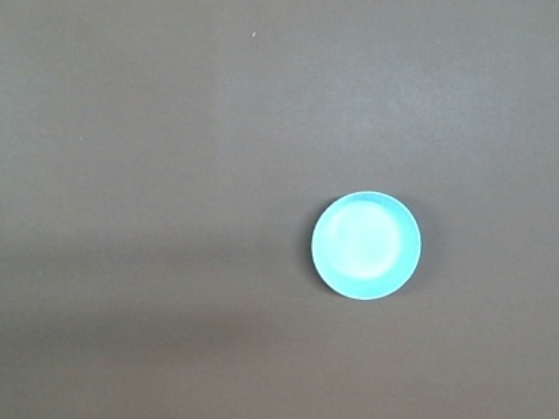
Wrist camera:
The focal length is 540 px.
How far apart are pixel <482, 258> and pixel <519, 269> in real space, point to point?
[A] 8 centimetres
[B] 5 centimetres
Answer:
[B] 5 centimetres
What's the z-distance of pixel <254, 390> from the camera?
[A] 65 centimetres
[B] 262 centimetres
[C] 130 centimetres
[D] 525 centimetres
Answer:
[A] 65 centimetres
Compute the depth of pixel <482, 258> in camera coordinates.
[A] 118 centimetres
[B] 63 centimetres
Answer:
[B] 63 centimetres
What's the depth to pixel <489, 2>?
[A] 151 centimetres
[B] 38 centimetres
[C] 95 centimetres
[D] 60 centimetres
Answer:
[D] 60 centimetres
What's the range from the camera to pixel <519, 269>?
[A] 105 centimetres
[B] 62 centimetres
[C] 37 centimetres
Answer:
[B] 62 centimetres
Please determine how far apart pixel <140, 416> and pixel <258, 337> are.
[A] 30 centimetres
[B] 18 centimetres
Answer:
[B] 18 centimetres
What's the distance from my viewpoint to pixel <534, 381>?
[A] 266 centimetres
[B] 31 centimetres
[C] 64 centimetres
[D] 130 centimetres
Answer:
[C] 64 centimetres
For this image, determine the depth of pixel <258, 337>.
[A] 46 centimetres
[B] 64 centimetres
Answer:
[B] 64 centimetres
